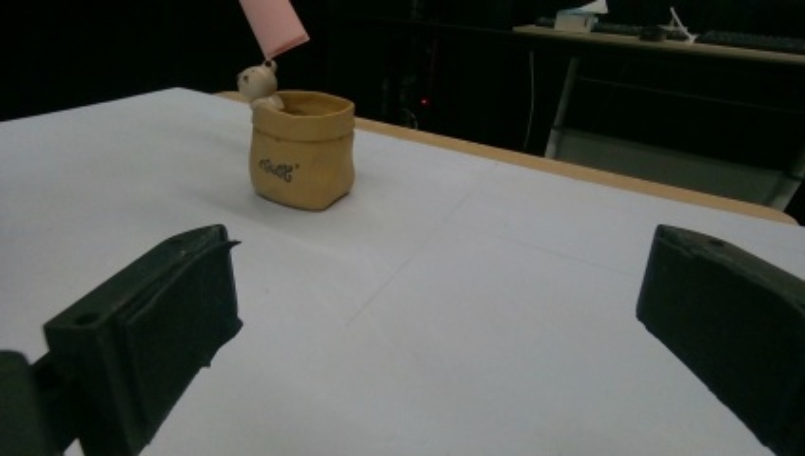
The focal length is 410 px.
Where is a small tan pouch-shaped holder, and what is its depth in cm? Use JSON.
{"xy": [300, 156], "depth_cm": 30.2}
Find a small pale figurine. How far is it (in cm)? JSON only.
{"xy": [259, 76], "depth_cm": 29.1}
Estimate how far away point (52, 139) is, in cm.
42.5
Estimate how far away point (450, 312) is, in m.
0.234
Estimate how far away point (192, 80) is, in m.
1.281
